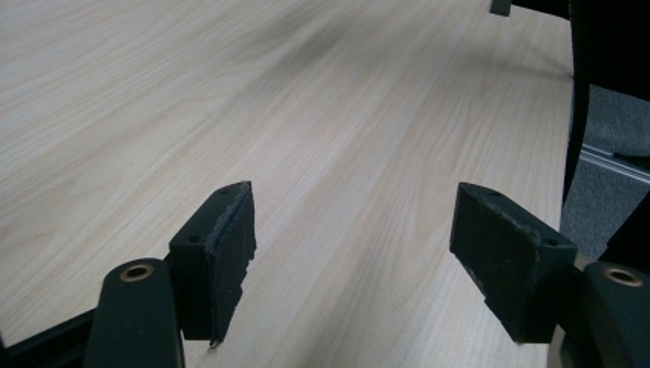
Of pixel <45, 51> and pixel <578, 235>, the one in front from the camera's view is pixel <45, 51>.
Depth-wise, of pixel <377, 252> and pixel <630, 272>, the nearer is pixel <630, 272>.
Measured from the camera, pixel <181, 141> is 21.8 cm away.
